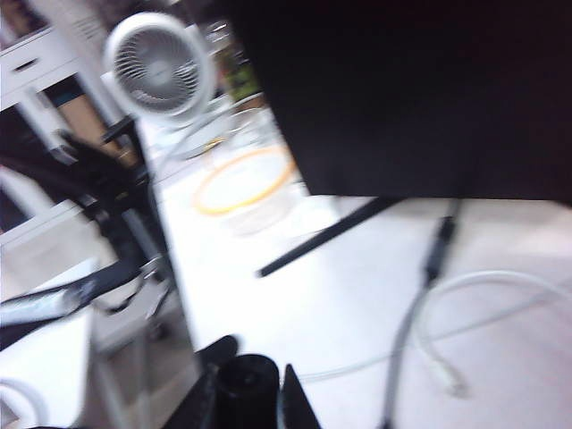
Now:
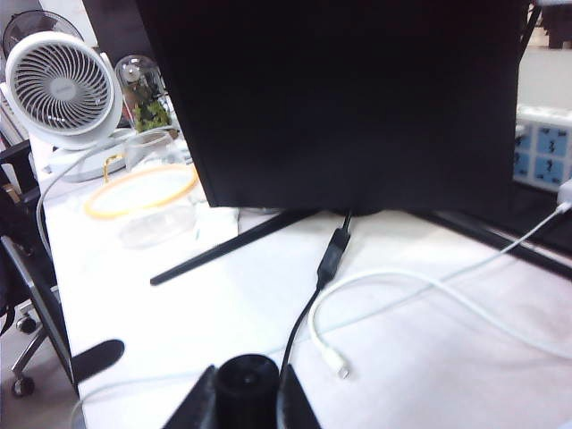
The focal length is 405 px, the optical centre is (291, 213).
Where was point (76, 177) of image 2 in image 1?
[181, 156]
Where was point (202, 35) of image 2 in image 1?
[288, 34]
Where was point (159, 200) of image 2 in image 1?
[259, 194]
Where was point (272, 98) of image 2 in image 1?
[366, 91]
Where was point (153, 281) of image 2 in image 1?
[260, 273]
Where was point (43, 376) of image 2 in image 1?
[173, 321]
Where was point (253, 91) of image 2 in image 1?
[345, 86]
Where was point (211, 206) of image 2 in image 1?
[306, 194]
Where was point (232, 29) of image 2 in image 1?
[320, 24]
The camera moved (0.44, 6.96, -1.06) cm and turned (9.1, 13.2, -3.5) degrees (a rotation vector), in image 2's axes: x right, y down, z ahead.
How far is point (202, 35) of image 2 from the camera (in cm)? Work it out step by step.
In image 1: (288, 34)
Lens distortion: small
Without the rotation = (288, 34) rotated by (-9.1, -13.2, 3.5) degrees = (204, 101)
Shift in y = 101 - 35 = 66 px
Pixels from centre = 101 - 213 = -112 px
Depth = (focal length × move down - pixels from centre × move ahead) / shift = (405 × 6.96 - (-112) × (-1.06)) / 66 = (2818.8 - 118.72) / 66 = 2700.08 / 66 = 40.9 cm
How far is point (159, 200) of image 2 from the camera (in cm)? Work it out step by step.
In image 1: (259, 194)
Lens distortion: small
Without the rotation = (259, 194) rotated by (-9.1, -13.2, 3.5) degrees = (160, 254)
Shift in y = 254 - 200 = 54 px
Pixels from centre = 254 - 213 = 41 px
Depth = (focal length × move down - pixels from centre × move ahead) / shift = (405 × 6.96 - 41 × (-1.06)) / 54 = (2818.8 - (-43.46)) / 54 = 2862.26 / 54 = 53.0 cm
